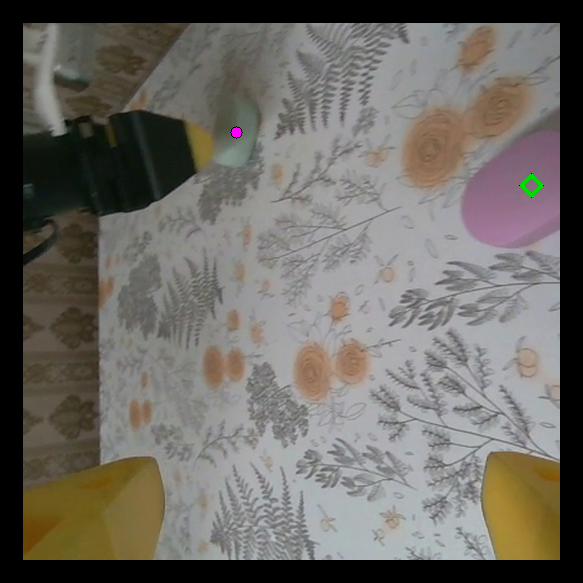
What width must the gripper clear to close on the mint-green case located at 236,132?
About 1.6 inches
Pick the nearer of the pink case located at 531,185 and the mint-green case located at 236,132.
The pink case
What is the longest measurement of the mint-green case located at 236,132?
About 2.4 inches
